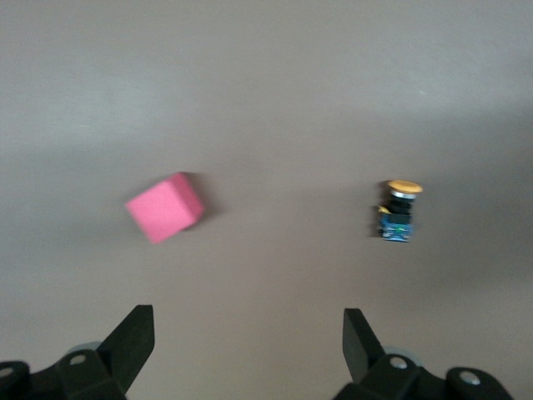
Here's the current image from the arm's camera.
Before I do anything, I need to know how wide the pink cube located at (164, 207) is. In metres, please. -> Something like 0.083 metres.
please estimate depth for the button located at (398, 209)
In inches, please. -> Estimated at 16.4 inches.
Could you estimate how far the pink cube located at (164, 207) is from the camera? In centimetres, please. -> It's 37.8 centimetres away.
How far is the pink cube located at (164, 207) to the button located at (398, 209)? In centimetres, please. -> Around 29.3 centimetres, point to point.
